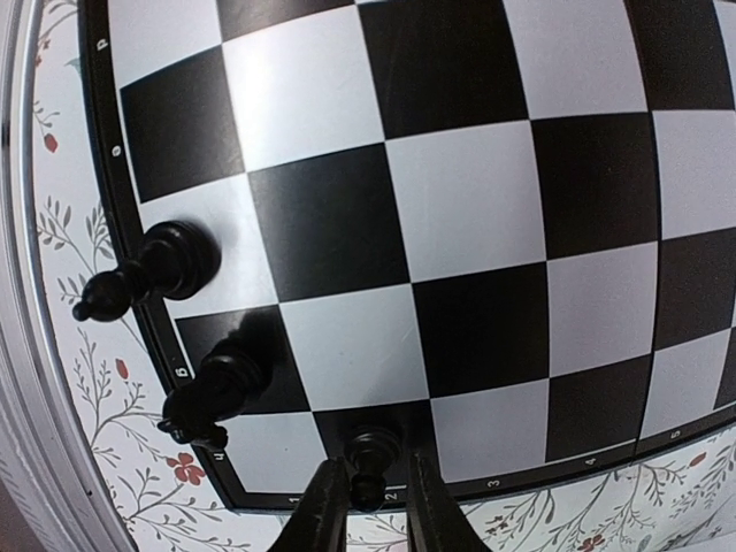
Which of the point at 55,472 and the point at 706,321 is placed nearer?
the point at 706,321

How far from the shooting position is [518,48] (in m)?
0.070

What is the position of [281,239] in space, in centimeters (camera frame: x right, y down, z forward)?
(-2.0, -0.7, 8.7)

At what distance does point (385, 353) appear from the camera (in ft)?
0.304

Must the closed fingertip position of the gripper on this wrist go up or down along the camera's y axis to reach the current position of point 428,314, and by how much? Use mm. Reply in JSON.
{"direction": "up", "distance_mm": 43}

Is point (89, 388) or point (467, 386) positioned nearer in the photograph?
point (467, 386)

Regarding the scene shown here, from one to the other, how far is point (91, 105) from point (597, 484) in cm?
21.3

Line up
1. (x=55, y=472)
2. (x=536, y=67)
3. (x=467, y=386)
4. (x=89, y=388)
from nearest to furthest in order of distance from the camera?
(x=536, y=67) → (x=467, y=386) → (x=89, y=388) → (x=55, y=472)

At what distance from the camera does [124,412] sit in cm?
13.0

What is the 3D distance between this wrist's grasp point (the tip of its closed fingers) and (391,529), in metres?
0.065

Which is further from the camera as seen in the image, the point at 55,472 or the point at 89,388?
the point at 55,472

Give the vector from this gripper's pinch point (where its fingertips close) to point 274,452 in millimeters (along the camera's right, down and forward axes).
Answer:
(-30, 1, 12)

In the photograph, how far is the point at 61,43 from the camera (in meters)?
0.091

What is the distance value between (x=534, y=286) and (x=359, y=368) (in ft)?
0.151

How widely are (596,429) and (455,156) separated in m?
0.086

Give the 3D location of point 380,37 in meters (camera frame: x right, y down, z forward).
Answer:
(0.002, -0.050, 0.072)

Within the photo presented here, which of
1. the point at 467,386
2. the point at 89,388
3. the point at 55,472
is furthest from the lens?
the point at 55,472

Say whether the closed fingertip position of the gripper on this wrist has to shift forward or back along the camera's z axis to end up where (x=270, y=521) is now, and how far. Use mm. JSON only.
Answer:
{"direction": "forward", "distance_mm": 46}

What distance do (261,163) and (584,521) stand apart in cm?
18.1

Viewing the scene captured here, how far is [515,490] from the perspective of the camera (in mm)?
104

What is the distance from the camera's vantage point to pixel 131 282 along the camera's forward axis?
6.7 cm

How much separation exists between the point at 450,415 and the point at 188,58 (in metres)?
0.110

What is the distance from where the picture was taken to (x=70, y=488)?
0.156m

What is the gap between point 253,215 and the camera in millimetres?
86

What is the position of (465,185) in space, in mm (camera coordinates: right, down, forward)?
(20, -18, 80)

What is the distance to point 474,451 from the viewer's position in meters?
0.099

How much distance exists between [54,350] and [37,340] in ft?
0.036
